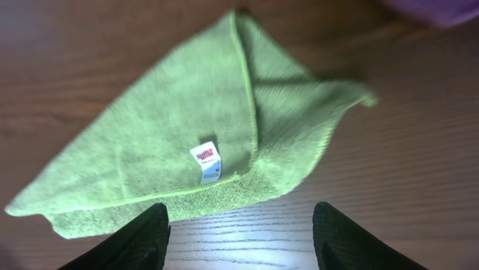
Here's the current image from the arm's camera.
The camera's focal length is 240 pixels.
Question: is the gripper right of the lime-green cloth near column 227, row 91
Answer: yep

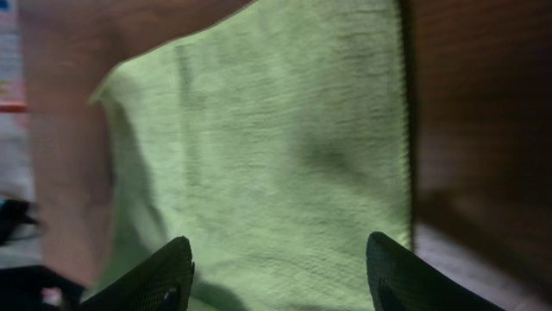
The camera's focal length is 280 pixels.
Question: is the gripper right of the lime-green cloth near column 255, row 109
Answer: yep

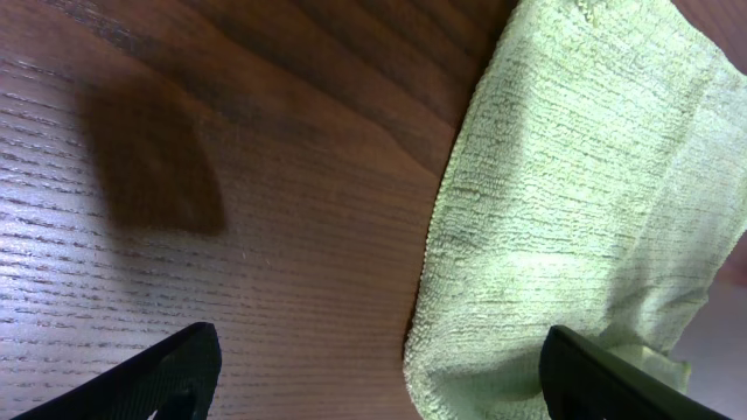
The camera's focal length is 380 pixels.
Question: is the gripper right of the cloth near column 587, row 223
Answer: nope

